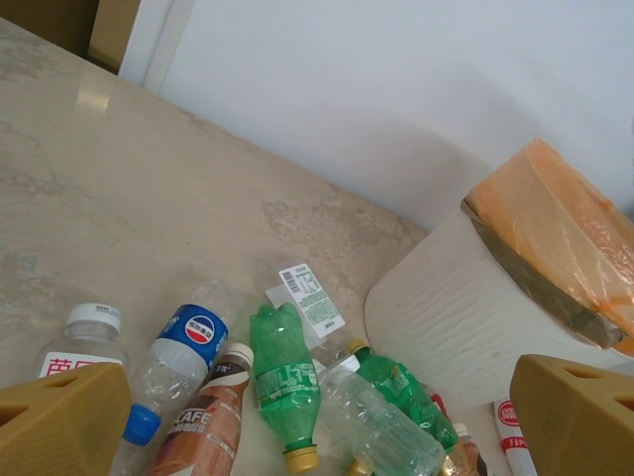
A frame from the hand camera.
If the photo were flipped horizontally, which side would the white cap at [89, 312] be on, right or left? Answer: right
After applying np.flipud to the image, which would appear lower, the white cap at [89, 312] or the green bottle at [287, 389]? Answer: the white cap
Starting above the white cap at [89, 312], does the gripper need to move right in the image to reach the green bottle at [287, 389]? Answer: yes
